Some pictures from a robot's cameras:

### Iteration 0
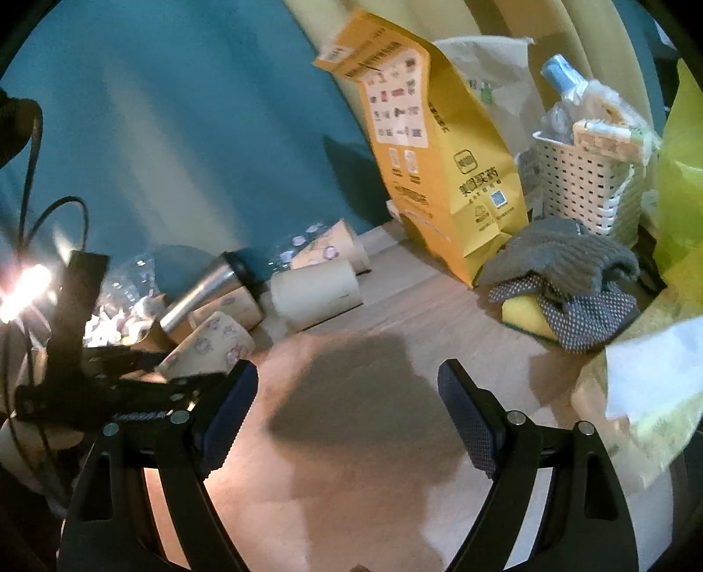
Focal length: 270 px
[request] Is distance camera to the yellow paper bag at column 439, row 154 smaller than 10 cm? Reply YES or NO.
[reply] NO
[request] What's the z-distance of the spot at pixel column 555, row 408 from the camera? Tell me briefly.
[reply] 13.1 cm.
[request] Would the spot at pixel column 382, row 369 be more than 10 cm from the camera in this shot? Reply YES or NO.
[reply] YES

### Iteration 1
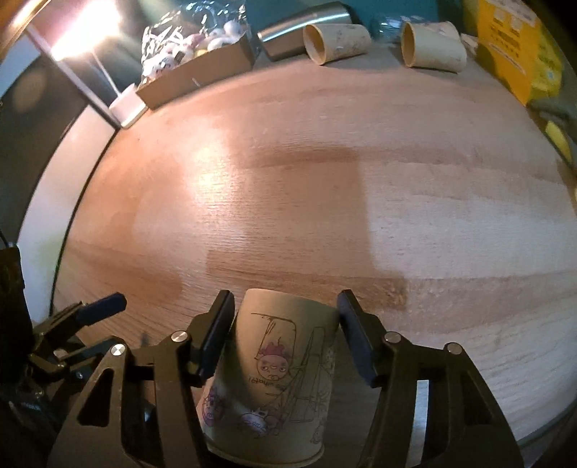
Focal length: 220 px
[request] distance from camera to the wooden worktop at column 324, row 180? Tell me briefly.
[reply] Roughly 17.6 cm from the viewpoint.
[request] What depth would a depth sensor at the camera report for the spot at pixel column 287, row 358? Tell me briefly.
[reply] Close to 8.5 cm.

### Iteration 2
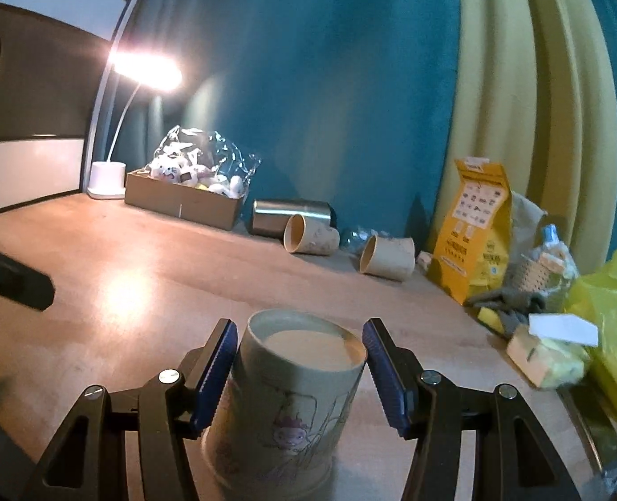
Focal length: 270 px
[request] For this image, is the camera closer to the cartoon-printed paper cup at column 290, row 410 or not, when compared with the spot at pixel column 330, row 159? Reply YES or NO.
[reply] YES
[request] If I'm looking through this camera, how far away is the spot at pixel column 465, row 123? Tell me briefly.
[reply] I'd estimate 53.2 cm.
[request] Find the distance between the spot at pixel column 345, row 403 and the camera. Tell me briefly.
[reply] 9.7 cm or so.
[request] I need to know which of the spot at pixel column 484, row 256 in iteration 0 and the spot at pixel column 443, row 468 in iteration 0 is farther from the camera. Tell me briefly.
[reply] My answer is the spot at pixel column 484, row 256 in iteration 0.
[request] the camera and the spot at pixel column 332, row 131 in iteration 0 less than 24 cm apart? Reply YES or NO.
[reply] NO
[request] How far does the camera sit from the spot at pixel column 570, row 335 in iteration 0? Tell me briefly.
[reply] 13.6 cm or so.
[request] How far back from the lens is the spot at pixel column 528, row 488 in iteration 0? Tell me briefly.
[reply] Depth: 4.1 cm.
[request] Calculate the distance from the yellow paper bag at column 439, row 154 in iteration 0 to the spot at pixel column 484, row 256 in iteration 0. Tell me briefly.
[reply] Estimated: 10.5 cm.
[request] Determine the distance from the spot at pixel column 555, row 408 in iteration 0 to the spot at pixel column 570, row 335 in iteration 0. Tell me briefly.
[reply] Roughly 5.1 cm in a straight line.
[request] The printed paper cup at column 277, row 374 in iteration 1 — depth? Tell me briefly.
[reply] 8.1 cm from the camera.
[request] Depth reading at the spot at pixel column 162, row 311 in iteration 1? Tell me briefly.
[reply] Estimated at 17.6 cm.
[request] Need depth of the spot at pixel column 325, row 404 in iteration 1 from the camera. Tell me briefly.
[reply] 8.2 cm or so.
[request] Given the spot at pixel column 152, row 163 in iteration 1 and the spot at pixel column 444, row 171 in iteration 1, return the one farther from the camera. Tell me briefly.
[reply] Looks like the spot at pixel column 152, row 163 in iteration 1.
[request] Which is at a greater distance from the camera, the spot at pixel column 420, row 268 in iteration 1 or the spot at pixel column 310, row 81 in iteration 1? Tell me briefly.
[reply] The spot at pixel column 310, row 81 in iteration 1 sits farther back.
